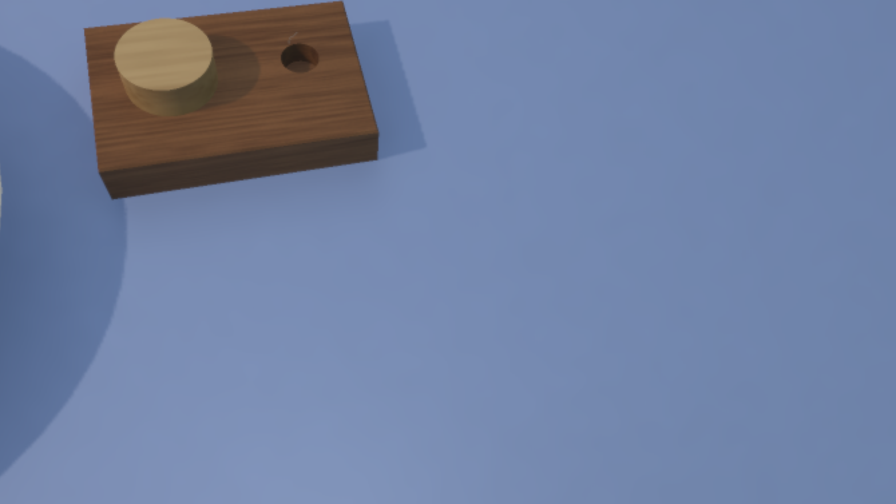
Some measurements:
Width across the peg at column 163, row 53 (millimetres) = 21
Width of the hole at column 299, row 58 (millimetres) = 9
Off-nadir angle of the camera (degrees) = 30
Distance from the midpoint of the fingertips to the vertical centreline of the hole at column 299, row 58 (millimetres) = 131
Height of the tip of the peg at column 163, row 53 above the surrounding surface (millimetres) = 9
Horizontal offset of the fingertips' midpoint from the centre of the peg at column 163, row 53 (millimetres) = 135
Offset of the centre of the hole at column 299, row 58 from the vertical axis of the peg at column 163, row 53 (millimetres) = 31
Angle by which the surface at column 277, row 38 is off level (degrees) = 0
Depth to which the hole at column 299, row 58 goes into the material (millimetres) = 6
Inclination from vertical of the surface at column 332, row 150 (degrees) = 0
